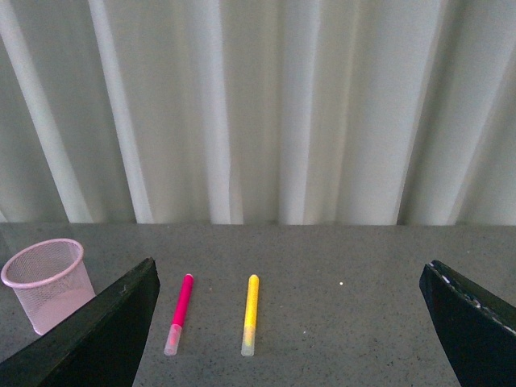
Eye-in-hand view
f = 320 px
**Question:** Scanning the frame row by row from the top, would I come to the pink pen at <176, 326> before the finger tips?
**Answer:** No

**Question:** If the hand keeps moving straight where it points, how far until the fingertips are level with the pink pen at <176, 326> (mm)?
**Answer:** 203 mm

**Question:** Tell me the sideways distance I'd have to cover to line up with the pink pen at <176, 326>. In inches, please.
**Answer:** Left 4.6 in

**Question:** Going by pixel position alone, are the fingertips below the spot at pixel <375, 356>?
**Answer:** No

